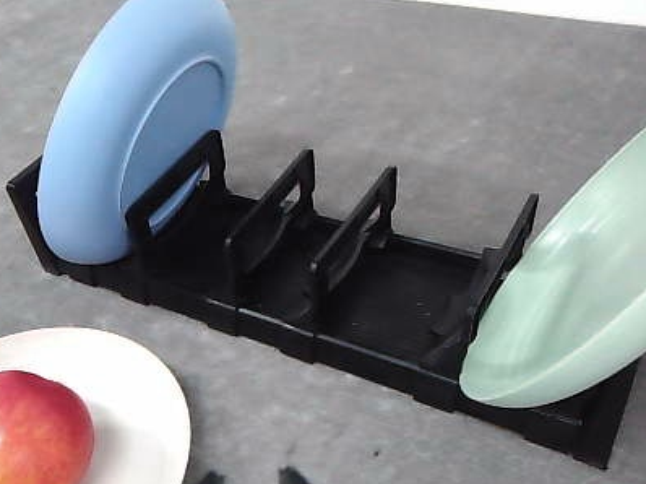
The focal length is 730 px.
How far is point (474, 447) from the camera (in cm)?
39.9
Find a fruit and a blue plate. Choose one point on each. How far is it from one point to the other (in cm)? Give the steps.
Fruit: at (13, 442), depth ≈ 36.5 cm
Blue plate: at (150, 86), depth ≈ 42.0 cm
Gap across the image ≈ 20.3 cm
Depth gap = 42.0 − 36.5 = 5.5 cm
Distance = √(gap across the image² + depth gap²) = √(20.3² + 5.5²) = 21.0 cm
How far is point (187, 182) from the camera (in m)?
0.528
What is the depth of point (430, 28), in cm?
74.5
